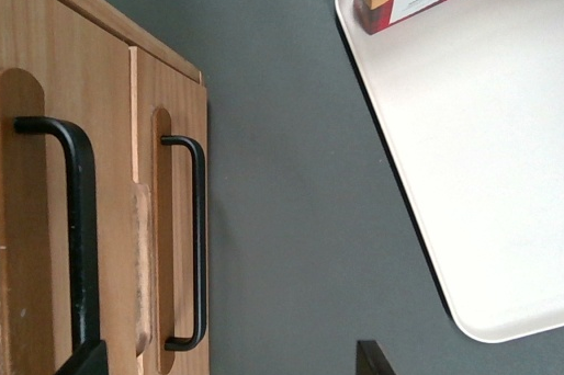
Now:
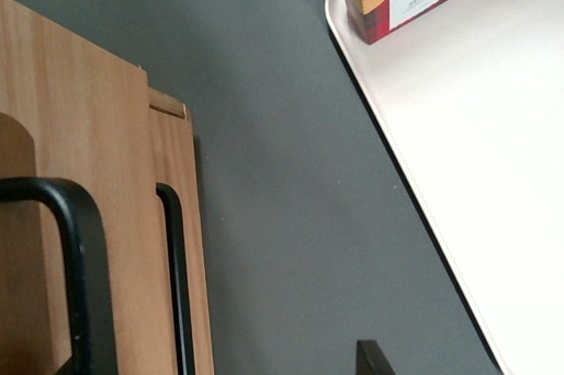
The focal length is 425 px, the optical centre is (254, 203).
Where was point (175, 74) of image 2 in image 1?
[192, 42]
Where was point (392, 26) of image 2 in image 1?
[391, 21]
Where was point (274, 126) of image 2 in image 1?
[280, 99]
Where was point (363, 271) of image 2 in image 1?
[347, 231]
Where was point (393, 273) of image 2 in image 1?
[371, 234]
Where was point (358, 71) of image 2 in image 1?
[358, 56]
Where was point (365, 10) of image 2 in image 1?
[373, 6]
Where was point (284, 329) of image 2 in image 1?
[274, 278]
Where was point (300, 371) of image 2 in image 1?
[284, 314]
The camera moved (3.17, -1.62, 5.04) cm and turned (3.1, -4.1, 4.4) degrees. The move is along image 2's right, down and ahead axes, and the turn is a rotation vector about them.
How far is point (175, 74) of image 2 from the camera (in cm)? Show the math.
In image 1: (192, 42)
Lens distortion: small
Without the rotation = (192, 42) rotated by (-3.1, 4.1, -4.4) degrees = (213, 73)
Shift in x = 213 − 175 = 38 px
Pixels from centre = 213 − 254 = -41 px
Depth = (focal length × move right − pixels from centre × move ahead) / shift = (425 × 3.17 − (-41) × 5.04) / 38 = (1347.25 − (-206.64)) / 38 = 1553.89 / 38 = 40.9 cm
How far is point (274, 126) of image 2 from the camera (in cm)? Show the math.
In image 1: (280, 99)
Lens distortion: small
Without the rotation = (280, 99) rotated by (-3.1, 4.1, -4.4) degrees = (303, 120)
Shift in x = 303 − 274 = 29 px
Pixels from centre = 303 − 254 = 49 px
Depth = (focal length × move right − pixels from centre × move ahead) / shift = (425 × 3.17 − 49 × 5.04) / 29 = (1347.25 − 246.96) / 29 = 1100.29 / 29 = 37.9 cm
